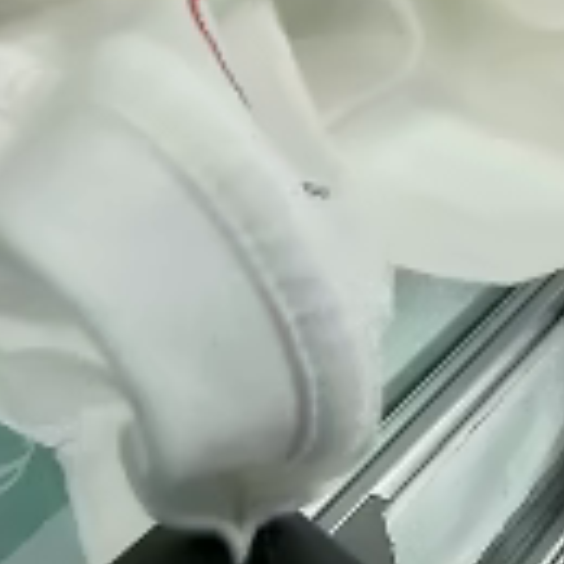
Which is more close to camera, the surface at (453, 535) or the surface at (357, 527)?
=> The surface at (357, 527).
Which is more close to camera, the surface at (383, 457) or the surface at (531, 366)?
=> The surface at (383, 457).
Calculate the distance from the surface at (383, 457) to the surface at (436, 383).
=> 0.033 meters.
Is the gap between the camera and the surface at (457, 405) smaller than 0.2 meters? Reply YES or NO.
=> NO.
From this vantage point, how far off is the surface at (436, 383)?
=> 0.338 meters.
